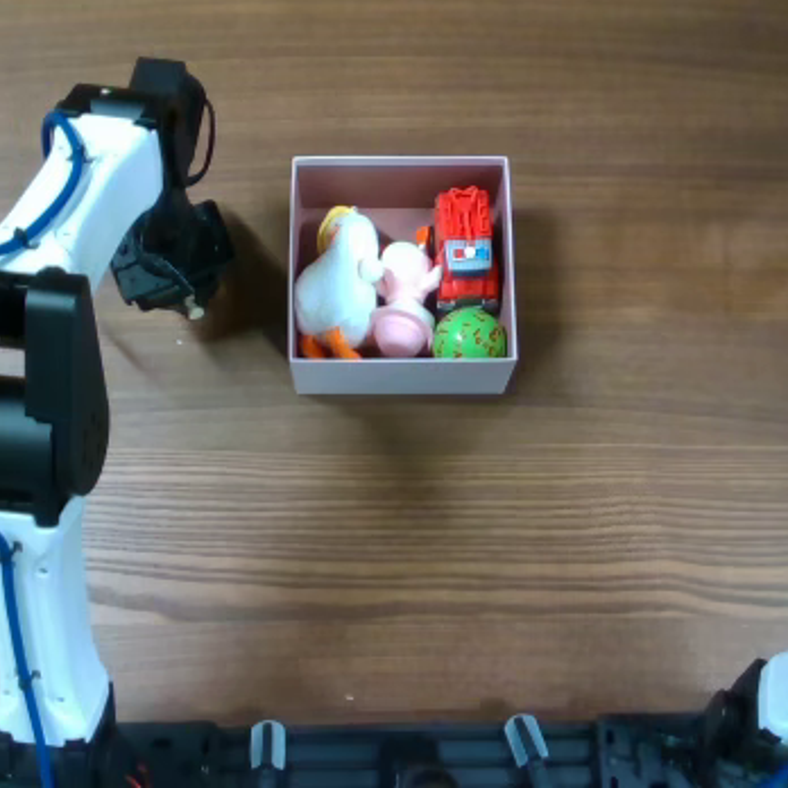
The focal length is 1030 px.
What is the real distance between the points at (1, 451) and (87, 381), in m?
0.057
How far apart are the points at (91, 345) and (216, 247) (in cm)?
32.4
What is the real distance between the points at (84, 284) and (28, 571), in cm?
17.7
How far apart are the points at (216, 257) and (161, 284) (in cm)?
5.0
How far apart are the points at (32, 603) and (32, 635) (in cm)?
2.6
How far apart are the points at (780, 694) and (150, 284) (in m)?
0.556
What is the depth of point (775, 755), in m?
0.677
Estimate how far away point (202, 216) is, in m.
0.873
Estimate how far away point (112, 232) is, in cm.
62.8
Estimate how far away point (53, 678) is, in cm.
63.9
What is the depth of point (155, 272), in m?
0.841
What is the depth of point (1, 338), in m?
0.570
